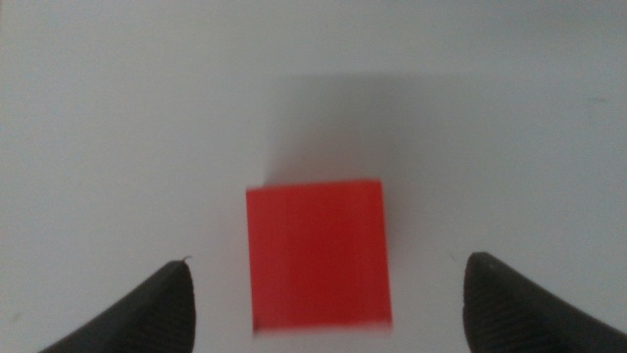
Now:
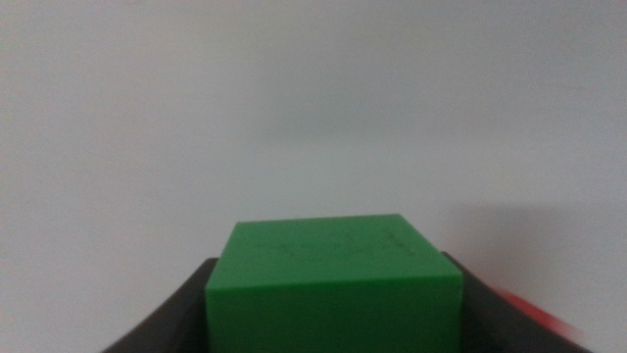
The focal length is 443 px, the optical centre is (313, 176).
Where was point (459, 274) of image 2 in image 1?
on the gripper
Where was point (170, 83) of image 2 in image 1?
out of view
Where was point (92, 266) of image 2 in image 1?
out of view
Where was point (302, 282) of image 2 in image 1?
moved
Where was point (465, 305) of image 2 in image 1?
on the gripper
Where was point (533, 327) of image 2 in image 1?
on the gripper
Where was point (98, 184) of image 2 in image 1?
out of view
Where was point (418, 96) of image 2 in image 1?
out of view
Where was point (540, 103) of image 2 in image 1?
out of view
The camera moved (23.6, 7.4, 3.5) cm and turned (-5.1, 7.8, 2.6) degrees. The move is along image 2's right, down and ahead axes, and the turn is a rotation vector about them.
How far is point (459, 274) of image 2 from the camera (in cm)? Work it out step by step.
Match in image 1: it moves with the camera, so can't triangulate
Depth by eye: about 10.1 cm
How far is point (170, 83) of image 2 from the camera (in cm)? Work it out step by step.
Match in image 1: out of view, so can't triangulate
Depth by eye: about 21.1 cm
